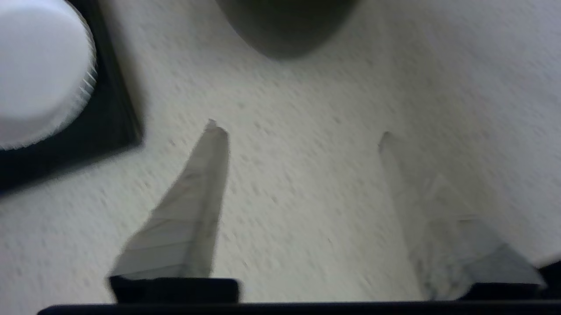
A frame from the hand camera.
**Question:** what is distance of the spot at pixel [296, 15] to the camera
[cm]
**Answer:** 19.4 cm

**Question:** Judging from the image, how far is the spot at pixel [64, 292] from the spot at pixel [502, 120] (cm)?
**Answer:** 29.5 cm

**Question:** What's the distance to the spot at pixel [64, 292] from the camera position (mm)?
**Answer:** 167 mm

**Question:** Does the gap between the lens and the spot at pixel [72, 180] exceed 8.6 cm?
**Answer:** yes

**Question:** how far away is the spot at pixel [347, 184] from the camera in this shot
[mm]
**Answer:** 178 mm

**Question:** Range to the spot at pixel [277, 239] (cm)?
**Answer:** 17.3 cm

